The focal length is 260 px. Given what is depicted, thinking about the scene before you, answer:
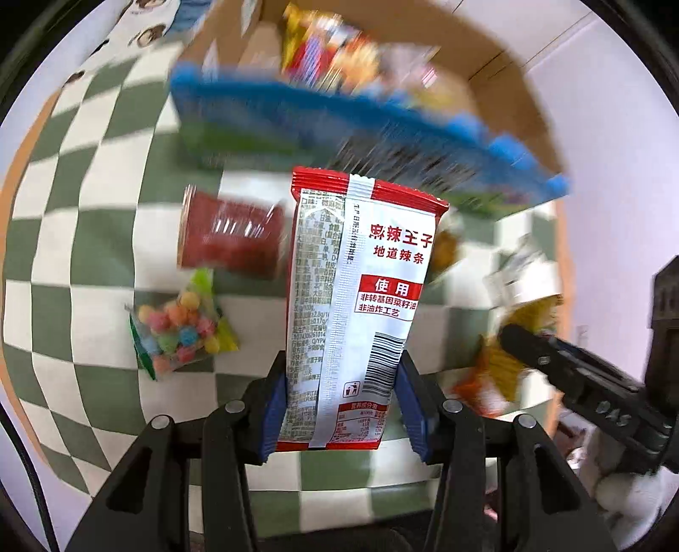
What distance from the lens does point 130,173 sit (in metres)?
0.18

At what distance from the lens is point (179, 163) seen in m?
0.20

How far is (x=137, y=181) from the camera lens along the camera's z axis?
18.7cm

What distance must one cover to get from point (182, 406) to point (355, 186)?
0.853 ft

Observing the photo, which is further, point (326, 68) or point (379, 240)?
point (326, 68)

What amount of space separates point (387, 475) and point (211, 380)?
0.782 feet

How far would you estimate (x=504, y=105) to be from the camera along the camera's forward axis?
0.700ft

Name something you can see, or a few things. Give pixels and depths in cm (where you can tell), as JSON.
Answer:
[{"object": "green-and-white checkered desk", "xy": [85, 238]}, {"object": "dark red wrapped snack", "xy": [231, 236]}, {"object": "red-and-white spicy strip packet", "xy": [357, 306], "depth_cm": 9.4}]

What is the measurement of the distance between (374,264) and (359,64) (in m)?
0.27

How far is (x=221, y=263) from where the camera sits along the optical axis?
0.717 ft

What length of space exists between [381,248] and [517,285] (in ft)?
1.09

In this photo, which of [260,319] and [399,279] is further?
[260,319]

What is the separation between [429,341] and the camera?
0.912 feet

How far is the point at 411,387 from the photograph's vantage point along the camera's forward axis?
0.09 meters

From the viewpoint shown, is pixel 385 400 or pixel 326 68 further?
pixel 326 68

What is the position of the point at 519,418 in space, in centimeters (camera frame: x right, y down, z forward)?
(6.3, 4.7, 6.5)

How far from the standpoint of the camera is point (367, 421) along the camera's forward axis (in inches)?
4.50

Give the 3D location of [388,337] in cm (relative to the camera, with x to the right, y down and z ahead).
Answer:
(2.0, 2.1, 10.1)
